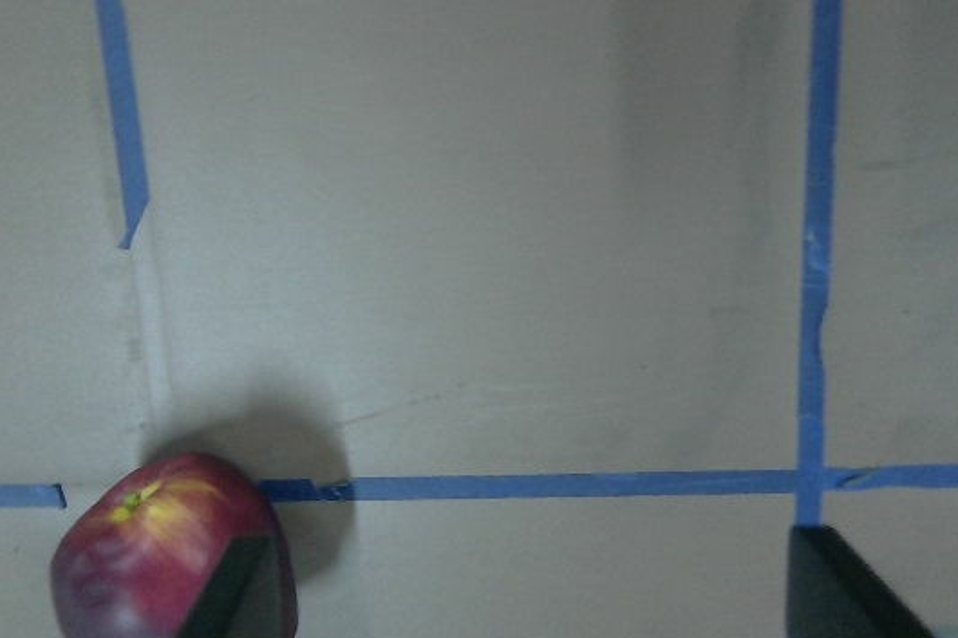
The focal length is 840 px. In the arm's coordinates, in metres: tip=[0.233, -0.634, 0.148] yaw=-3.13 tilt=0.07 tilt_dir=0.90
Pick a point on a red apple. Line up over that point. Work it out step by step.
Red apple: pixel (132, 562)
Spot straight below the gripper: (516, 334)
Offset right in the image ≈ -0.127 m
Offset up in the image ≈ -0.063 m
Image right, in the arm's axes = (cos(yaw), sin(yaw)) = (cos(-3.13), sin(-3.13)) = (-1.000, -0.012)
Image up, in the arm's axes = (-sin(yaw), cos(yaw)) = (0.012, -1.000)
Move = offset right * image right + offset up * image up = -0.127 * (-1.000, -0.012) + (-0.063) * (0.012, -1.000) = (0.126, 0.065) m
Goal = tip + move = (0.233, -0.634) + (0.126, 0.065) = (0.359, -0.569) m
Distance to move = sqrt(0.126^2 + 0.065^2) = 0.142 m
Lined up already (within 0.02 m)? 0.142 >= 0.02, so no
